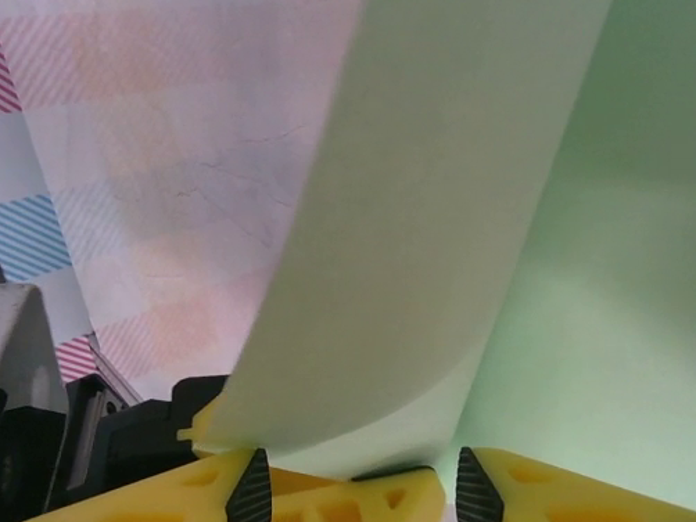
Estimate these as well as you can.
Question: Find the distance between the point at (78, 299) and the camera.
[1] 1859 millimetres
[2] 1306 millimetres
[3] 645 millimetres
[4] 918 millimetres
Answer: 3

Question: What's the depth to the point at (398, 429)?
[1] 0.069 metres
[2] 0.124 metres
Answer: 2

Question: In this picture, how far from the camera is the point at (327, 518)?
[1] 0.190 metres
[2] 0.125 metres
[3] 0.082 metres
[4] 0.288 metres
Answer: 2

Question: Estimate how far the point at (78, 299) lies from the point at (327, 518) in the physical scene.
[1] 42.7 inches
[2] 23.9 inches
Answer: 2

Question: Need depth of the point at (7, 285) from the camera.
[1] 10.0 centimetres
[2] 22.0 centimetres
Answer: 1

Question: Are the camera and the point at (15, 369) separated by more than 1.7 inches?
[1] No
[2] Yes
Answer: 2

